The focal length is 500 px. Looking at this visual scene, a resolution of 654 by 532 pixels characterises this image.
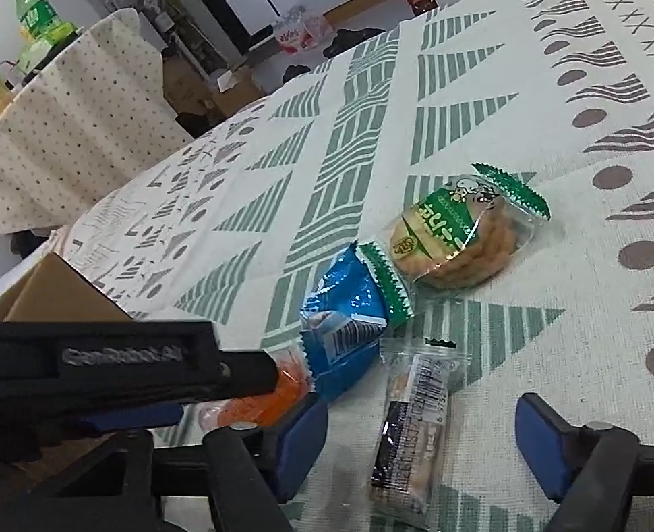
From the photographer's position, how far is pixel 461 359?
0.573 ft

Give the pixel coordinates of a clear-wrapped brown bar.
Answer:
[412,434]

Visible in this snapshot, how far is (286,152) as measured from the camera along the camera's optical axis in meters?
0.42

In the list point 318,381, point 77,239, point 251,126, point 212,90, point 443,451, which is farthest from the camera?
point 212,90

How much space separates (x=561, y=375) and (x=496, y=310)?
0.04 meters

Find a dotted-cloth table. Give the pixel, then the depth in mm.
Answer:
(67, 141), 846 mm

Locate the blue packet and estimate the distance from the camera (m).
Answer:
(348, 324), 0.183 m

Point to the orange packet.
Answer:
(265, 403)

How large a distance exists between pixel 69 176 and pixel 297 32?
5.879 ft

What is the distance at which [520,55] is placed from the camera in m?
0.30

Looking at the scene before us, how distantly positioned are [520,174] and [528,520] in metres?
0.16

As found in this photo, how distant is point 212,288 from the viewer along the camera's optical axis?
324mm

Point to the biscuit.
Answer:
[460,238]

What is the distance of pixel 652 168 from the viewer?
0.577 feet

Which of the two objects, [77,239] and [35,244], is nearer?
[77,239]

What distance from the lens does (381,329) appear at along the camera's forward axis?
0.622 feet

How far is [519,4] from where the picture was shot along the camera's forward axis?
360 mm

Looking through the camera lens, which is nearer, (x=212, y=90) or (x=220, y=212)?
(x=220, y=212)

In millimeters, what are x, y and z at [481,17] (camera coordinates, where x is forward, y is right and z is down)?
(380, 124, -216)

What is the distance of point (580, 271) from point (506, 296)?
0.03 meters

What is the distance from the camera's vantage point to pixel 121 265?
506 mm

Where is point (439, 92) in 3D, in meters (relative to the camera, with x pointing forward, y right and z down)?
(0.329, 0.075, -0.121)
